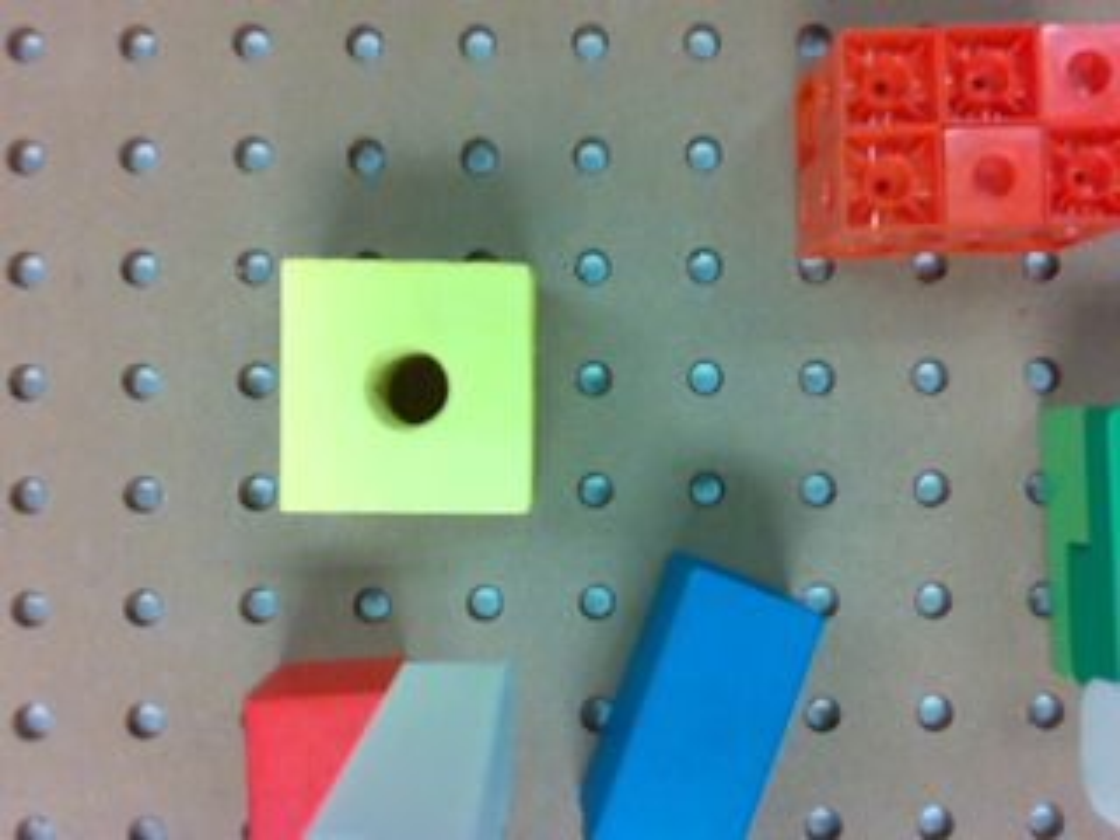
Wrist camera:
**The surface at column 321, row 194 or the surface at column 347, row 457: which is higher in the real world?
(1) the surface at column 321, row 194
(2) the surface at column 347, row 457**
(2)

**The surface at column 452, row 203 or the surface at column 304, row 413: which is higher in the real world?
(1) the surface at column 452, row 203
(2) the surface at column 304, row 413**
(2)

